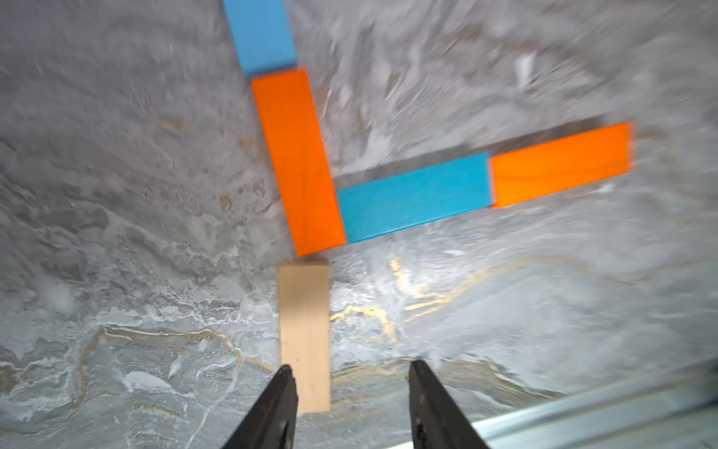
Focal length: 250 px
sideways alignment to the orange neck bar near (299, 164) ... left 1.1 in
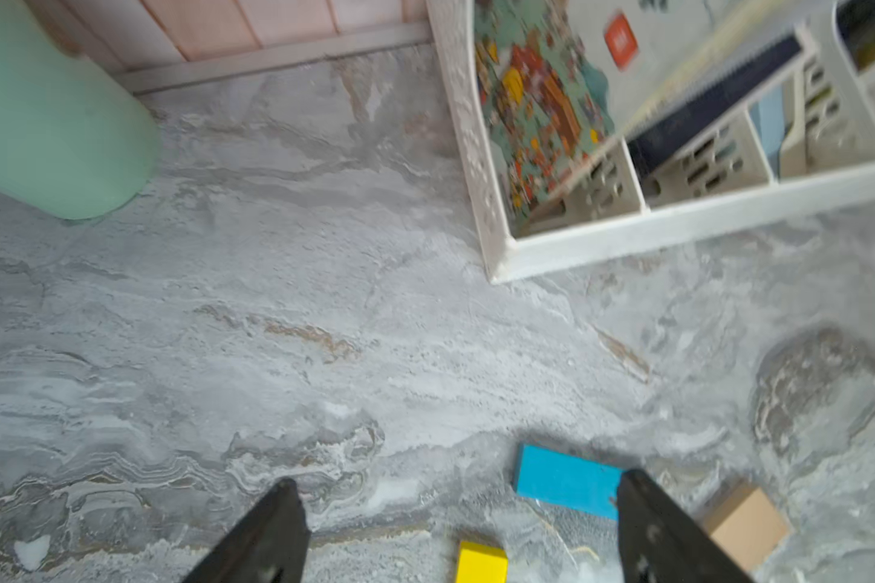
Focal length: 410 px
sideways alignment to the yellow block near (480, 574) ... right 0.5 in
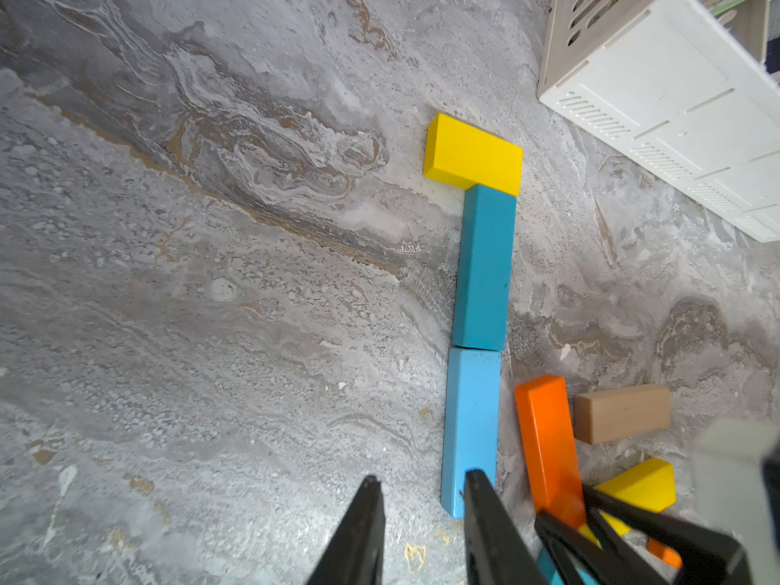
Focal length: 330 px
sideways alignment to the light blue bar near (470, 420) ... right 1.0 in
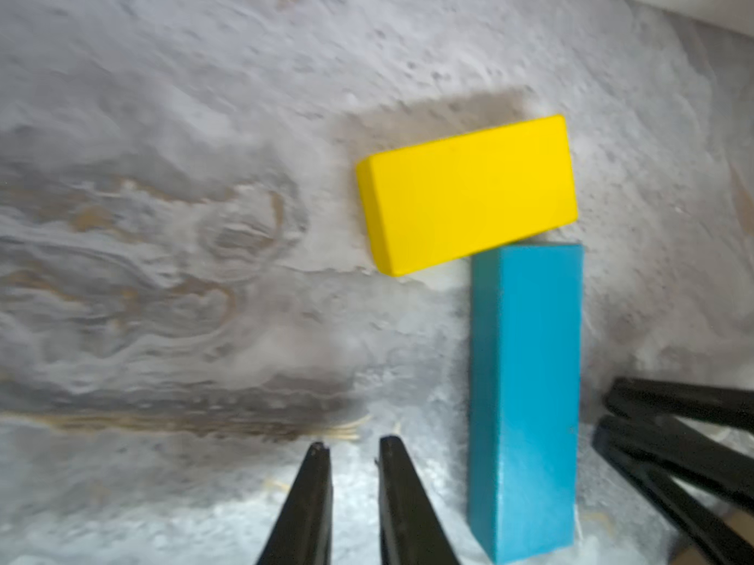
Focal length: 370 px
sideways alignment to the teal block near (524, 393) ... right 1.9 in
